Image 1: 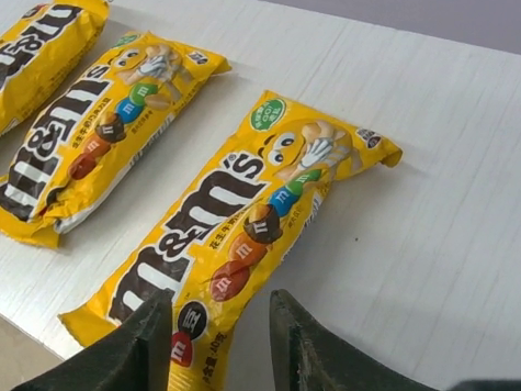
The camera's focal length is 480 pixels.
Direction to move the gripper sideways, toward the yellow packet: left.
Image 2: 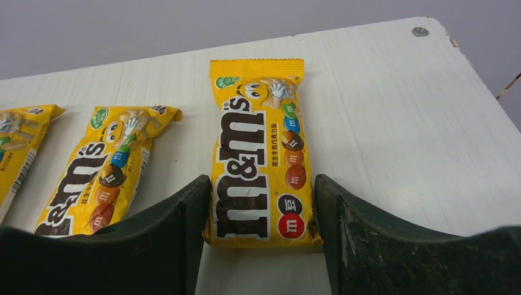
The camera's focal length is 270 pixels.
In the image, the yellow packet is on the left.
